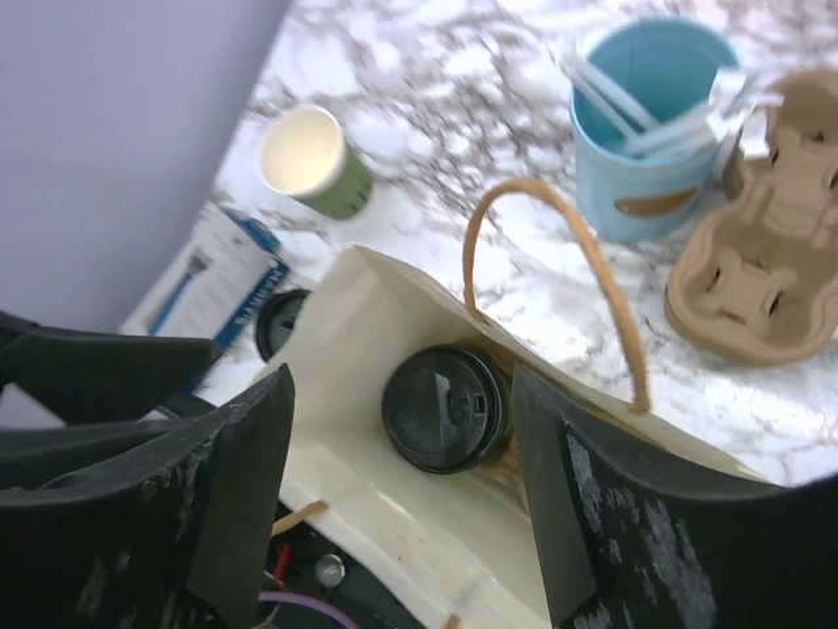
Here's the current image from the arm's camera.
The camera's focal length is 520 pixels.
Input: Can you confirm the unlidded green cup lies to the right of the end effector?
Output: No.
Input: Relative distance to fingertips: is the black lid at (443, 409) or the tan paper bag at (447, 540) closer? Reply in plain English.
Output: The nearer one: the tan paper bag.
Input: How far forward, along the gripper's axis, is the unlidded green cup from the tips of the jaws? Round it. Reply in plain English.
Output: 33 centimetres.
